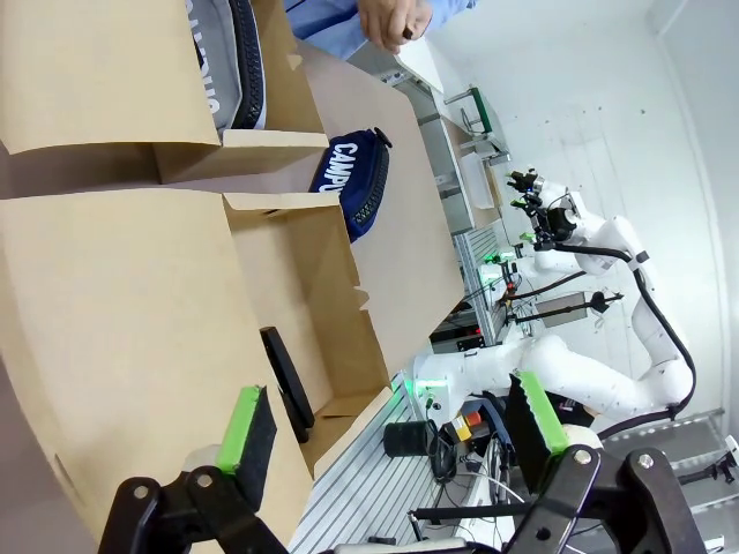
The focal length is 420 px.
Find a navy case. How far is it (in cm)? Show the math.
Position in the image: (353, 178)
Edge pixels: (316, 170), (383, 191)
Size in the image = sqrt((383 - 316)^2 + (191 - 170)^2) = 70 px
True size ≈ 10.8 cm
Depth = focal length * true size / size in the image = 420 * 10.8 / 70 = 64.8 cm
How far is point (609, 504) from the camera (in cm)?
8.8
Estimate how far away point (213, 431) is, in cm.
22.2
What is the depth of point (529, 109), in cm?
286.1
